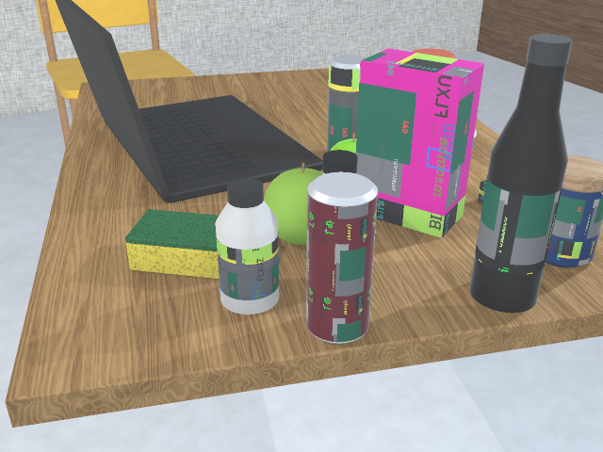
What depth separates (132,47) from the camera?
3303 mm

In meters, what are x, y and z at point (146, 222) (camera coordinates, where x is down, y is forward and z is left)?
(-0.003, 0.632, 0.151)

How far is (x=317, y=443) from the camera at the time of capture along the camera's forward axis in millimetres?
1388

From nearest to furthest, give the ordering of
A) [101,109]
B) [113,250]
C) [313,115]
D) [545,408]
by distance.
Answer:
[113,250]
[101,109]
[313,115]
[545,408]

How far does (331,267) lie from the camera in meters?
0.492

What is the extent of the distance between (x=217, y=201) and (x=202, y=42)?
114.14 inches

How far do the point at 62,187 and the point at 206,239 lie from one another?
27.7 centimetres

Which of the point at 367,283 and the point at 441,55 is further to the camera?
the point at 441,55

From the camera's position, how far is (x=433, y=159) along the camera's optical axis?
0.648 m

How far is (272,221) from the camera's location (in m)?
0.542

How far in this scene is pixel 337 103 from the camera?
2.635 ft

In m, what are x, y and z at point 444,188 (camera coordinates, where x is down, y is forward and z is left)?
(-0.038, 0.655, -0.145)

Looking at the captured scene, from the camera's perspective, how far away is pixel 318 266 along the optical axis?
49.8 centimetres

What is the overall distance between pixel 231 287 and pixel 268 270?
1.39 inches

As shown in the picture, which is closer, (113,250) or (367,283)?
(367,283)

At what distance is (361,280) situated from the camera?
1.647 feet

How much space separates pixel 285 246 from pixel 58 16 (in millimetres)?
1978
